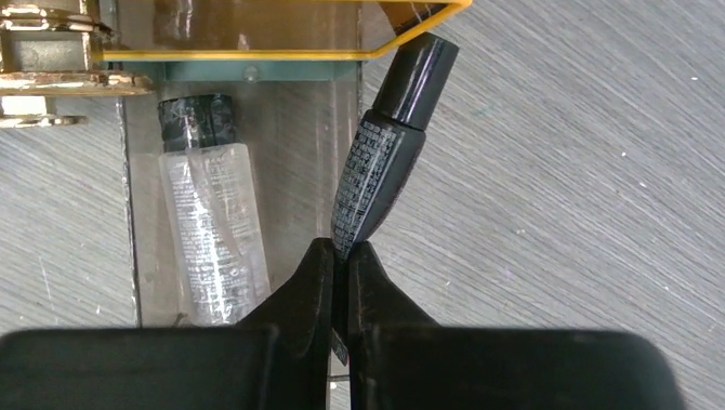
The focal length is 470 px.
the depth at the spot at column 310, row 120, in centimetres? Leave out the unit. 22.1
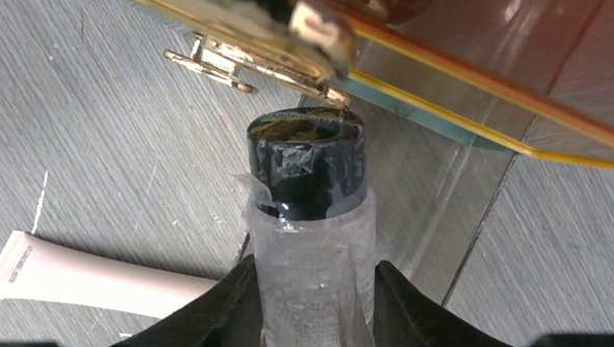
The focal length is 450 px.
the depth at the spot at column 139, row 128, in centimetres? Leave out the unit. 23.4
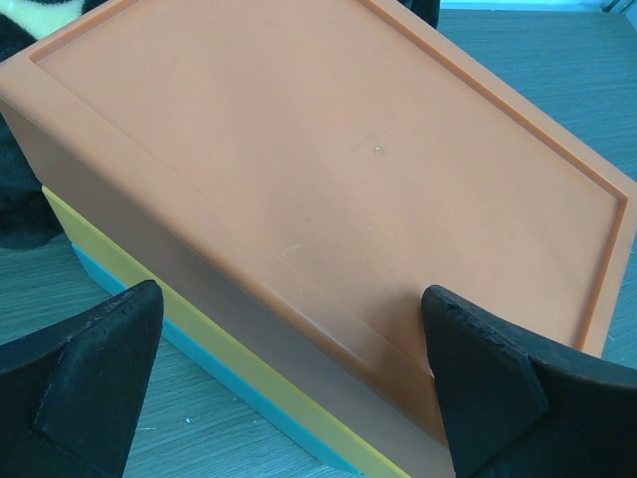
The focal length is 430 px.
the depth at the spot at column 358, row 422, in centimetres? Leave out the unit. 16.7
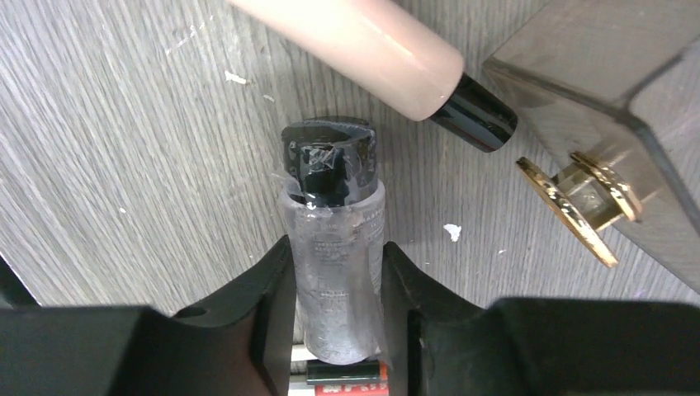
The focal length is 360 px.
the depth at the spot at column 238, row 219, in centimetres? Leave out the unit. 14.6
